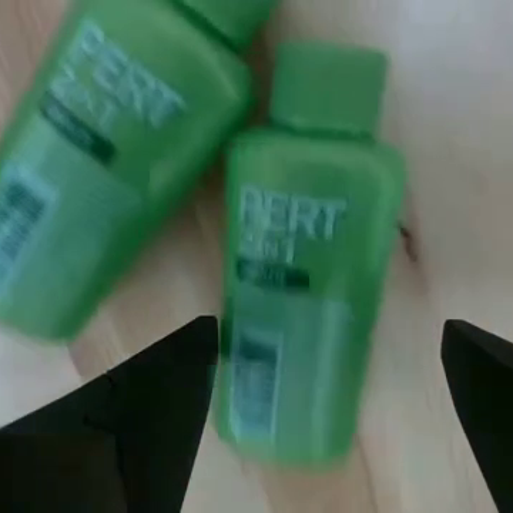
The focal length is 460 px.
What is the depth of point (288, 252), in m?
0.09
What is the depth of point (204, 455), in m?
0.14
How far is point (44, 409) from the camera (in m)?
0.06
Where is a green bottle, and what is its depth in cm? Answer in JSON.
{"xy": [317, 178], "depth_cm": 8.7}
